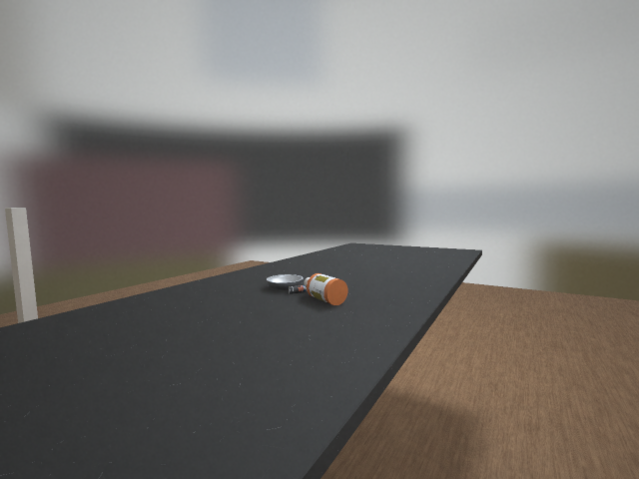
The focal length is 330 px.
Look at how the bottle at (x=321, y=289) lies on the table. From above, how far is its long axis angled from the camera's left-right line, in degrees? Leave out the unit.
55

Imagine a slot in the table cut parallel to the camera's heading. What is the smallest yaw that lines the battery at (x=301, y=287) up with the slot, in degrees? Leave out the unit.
72

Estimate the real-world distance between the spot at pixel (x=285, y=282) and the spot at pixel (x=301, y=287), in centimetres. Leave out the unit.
5.1

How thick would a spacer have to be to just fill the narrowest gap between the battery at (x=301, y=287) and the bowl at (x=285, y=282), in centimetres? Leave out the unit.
1.3

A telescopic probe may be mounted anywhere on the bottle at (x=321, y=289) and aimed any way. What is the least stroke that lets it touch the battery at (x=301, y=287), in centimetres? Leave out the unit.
1.1

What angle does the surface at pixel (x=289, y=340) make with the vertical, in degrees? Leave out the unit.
90

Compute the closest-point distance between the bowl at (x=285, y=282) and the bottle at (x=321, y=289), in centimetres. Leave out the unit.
4.9

